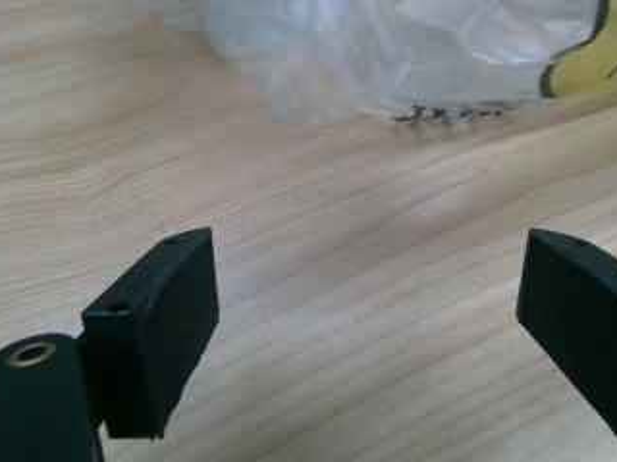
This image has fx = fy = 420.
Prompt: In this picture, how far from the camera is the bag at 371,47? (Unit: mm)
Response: 124 mm

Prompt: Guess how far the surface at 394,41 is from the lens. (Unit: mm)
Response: 122 mm

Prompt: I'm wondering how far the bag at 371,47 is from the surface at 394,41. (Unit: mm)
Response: 7 mm

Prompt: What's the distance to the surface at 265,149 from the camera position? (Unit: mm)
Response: 163 mm

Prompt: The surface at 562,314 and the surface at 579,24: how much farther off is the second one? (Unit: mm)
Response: 24 mm

